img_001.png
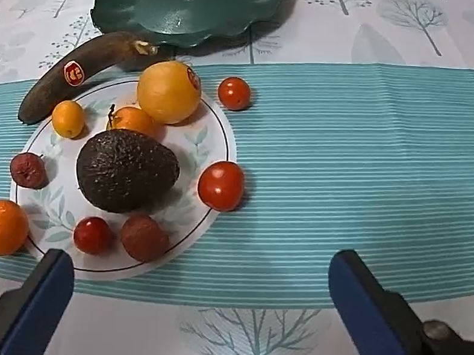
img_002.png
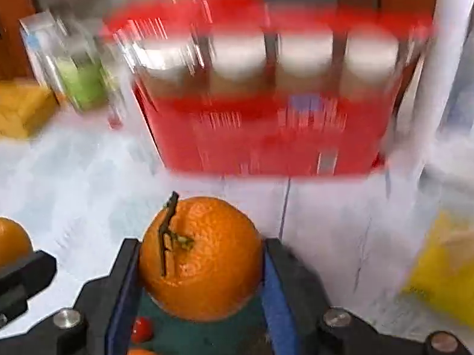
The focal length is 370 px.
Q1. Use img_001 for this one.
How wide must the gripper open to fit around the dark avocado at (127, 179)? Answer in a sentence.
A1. A gripper closing on the dark avocado at (127, 179) needs an opening of about 2.8 inches.

